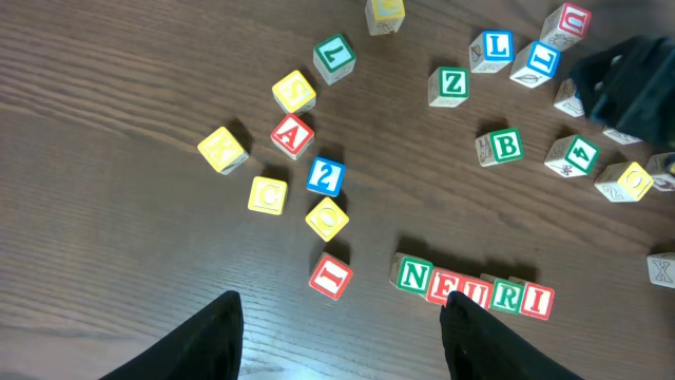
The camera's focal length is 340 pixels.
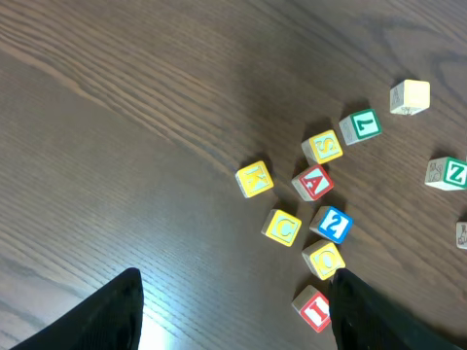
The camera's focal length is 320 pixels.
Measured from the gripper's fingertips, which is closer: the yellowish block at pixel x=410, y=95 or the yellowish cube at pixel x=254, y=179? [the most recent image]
The yellowish cube
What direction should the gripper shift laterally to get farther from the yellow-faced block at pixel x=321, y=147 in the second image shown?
Left
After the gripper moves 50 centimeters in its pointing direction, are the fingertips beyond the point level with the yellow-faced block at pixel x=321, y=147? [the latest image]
Yes
